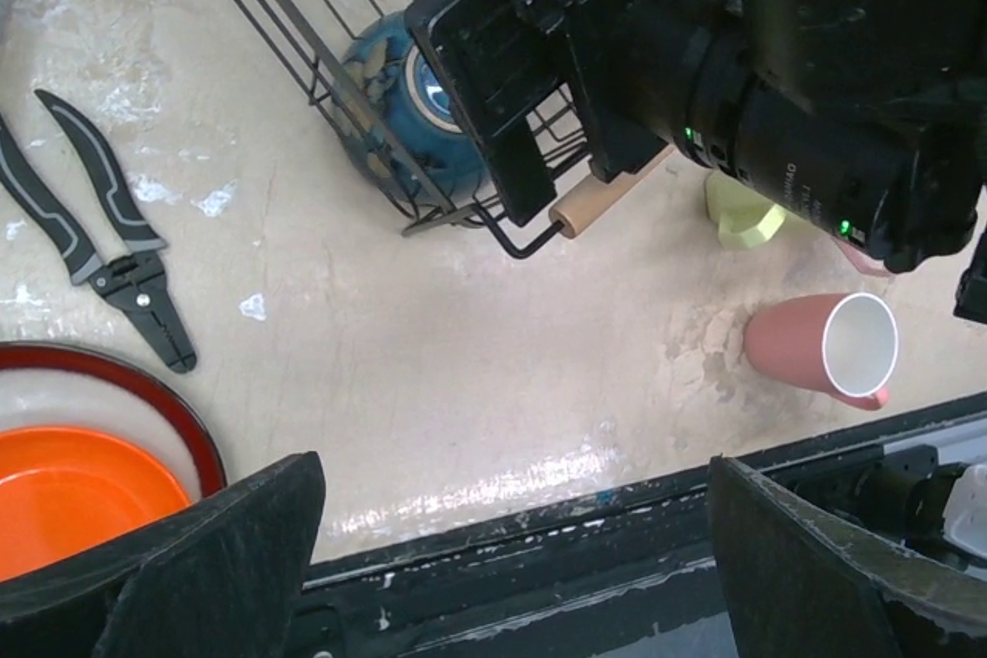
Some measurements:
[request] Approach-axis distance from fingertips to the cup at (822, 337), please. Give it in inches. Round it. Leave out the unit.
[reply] 10
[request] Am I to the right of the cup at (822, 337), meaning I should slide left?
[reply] no
